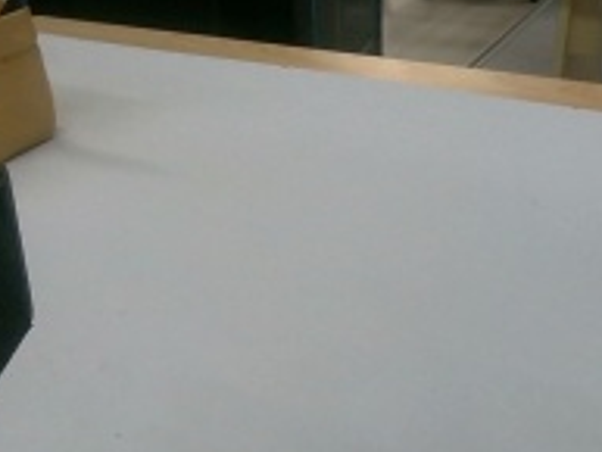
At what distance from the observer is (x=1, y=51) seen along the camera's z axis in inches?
13.83

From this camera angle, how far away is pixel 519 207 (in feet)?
1.004

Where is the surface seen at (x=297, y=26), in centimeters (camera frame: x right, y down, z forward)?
(-0.7, -49.1, 165.5)

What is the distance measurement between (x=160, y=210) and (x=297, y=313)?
4.11 inches

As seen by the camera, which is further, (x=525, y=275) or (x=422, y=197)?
(x=422, y=197)

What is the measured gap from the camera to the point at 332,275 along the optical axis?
272 mm

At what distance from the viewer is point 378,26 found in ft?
7.332

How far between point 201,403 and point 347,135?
0.673 ft

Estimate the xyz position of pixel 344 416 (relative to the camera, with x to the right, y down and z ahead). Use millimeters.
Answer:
(14, 59, 211)

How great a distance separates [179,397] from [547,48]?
8.957 ft

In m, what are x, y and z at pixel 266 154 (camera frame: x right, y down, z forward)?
(-0.018, -0.039, 0.369)

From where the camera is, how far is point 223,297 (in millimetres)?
265

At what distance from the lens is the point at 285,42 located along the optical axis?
163.6 centimetres

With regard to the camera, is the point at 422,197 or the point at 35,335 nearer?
the point at 35,335

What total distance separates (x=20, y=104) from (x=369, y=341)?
0.806ft

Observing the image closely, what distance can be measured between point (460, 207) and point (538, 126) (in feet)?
0.336

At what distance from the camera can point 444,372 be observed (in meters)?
0.222

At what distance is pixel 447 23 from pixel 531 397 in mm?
3014

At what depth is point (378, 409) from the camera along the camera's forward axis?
8.31 inches

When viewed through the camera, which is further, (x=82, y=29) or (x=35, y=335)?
(x=82, y=29)

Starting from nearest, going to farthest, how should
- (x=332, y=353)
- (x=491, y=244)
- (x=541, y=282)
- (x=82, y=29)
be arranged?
(x=332, y=353)
(x=541, y=282)
(x=491, y=244)
(x=82, y=29)

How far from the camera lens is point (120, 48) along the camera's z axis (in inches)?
21.80

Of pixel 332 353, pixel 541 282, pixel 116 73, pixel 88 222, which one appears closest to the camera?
pixel 332 353
